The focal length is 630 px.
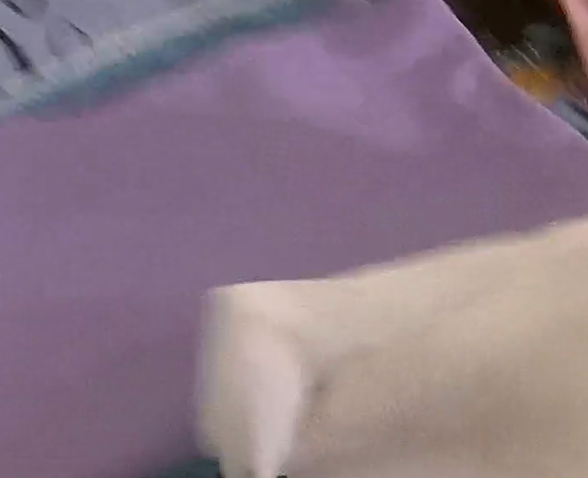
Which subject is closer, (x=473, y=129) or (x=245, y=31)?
(x=473, y=129)

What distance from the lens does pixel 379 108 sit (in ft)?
0.982

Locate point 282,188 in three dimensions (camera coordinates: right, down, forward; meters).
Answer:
(-0.005, -0.020, 0.252)

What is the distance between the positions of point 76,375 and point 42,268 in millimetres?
60

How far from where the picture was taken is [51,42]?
41.5 cm

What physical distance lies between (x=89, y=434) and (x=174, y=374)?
3.3 centimetres

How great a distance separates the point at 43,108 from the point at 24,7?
8.3 cm

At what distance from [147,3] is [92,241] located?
0.253m

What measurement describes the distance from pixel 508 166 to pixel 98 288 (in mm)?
175

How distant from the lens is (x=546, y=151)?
26.2 centimetres

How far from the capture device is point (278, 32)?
0.398 metres

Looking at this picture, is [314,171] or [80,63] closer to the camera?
[314,171]

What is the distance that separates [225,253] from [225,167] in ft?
0.180

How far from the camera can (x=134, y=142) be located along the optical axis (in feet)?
0.966

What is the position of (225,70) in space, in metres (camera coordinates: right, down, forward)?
(-0.038, -0.096, 0.344)

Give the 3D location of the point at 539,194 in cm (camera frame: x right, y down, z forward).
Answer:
(10.0, -2.0, 24.3)

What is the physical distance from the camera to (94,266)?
228 mm

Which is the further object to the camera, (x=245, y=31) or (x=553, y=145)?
(x=245, y=31)

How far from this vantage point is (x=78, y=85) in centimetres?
40.5

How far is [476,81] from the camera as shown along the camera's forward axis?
30.9 cm

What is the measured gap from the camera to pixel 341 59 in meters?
0.341
